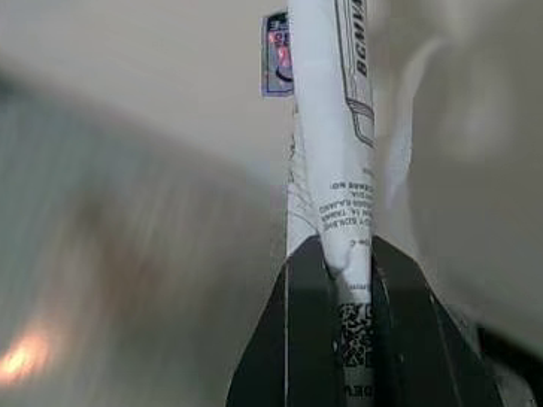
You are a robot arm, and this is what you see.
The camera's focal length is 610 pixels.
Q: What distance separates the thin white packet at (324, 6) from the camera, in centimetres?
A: Roughly 10.4 centimetres.
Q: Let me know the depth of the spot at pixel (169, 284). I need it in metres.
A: About 0.901 metres.
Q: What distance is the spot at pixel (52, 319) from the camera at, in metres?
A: That's 0.973 metres.
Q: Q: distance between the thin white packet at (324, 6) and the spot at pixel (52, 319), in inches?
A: 37.9 inches or so.
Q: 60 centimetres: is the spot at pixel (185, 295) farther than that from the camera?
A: Yes.
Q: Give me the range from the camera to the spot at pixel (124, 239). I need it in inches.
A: The camera is 36.5 inches from the spot at pixel (124, 239).
